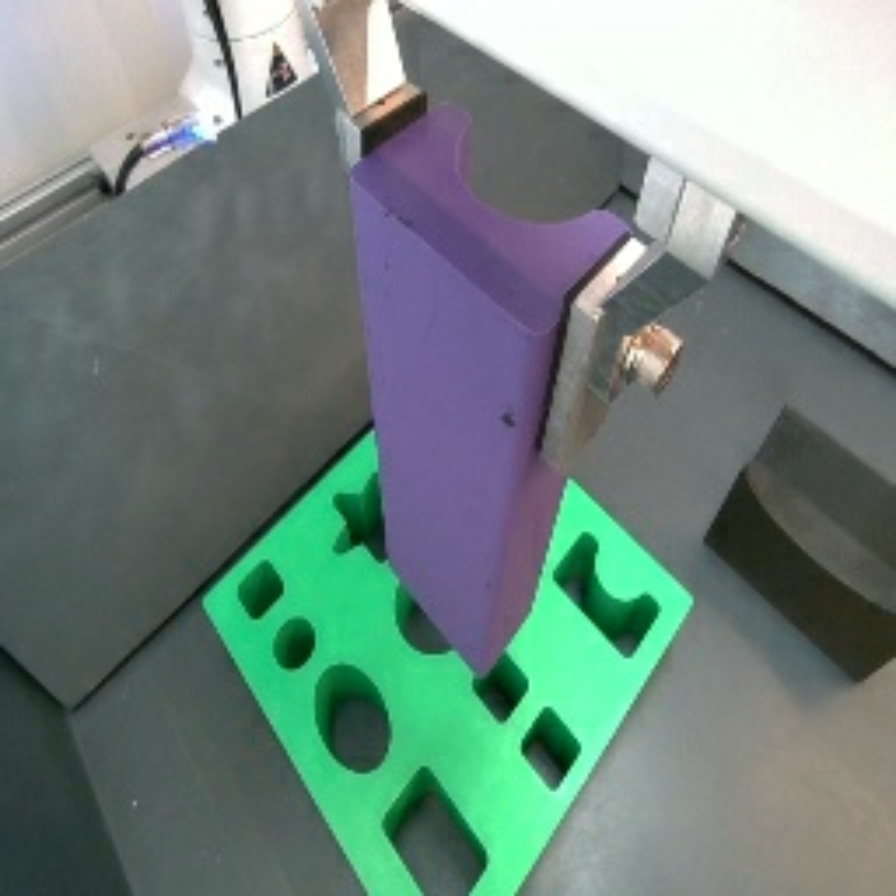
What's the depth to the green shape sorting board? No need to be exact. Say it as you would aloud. thirty-six centimetres
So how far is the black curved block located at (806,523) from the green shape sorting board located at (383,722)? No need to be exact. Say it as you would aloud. thirty-four centimetres
